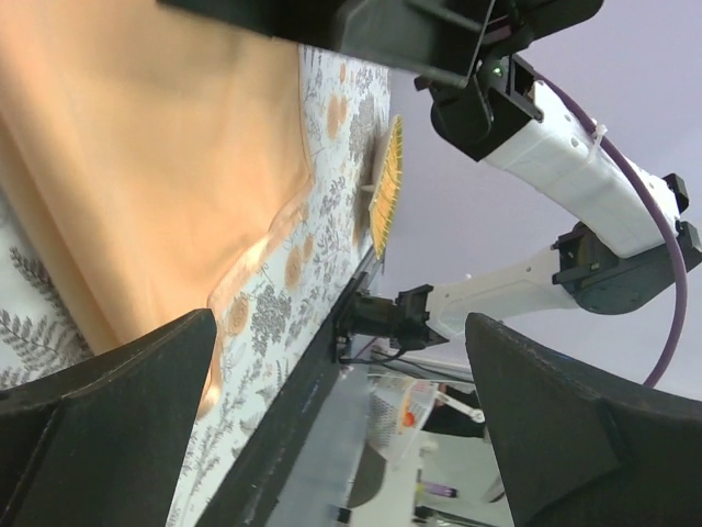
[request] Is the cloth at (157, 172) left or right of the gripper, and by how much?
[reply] Left by 82 mm
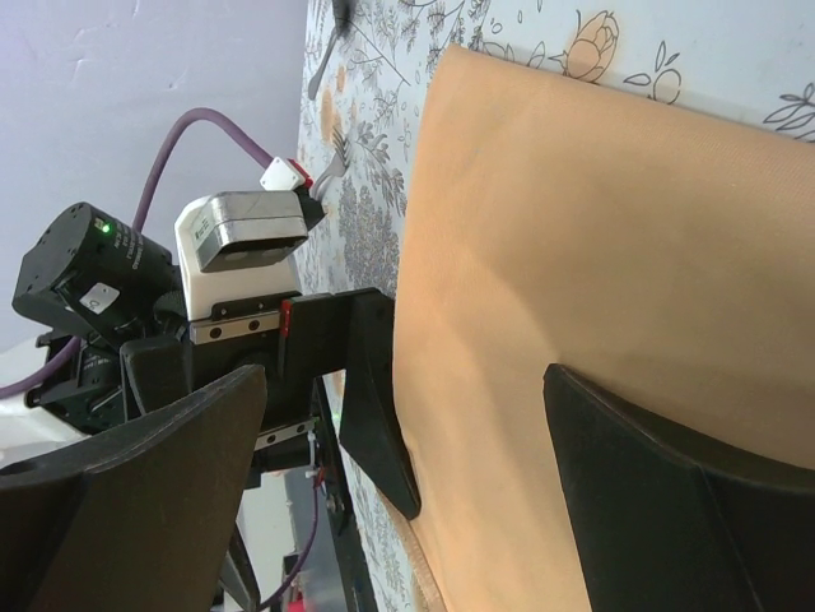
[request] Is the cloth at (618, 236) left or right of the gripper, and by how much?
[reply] Right by 53 mm
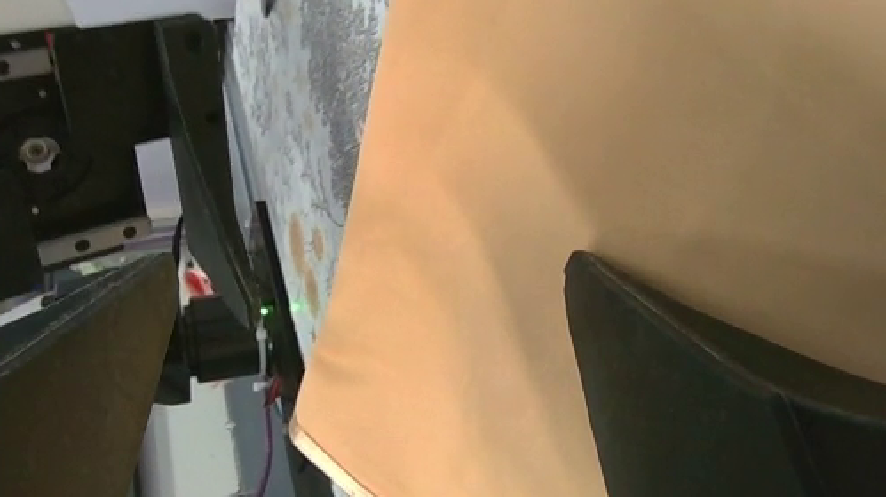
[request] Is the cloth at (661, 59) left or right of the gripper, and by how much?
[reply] Right by 53 mm
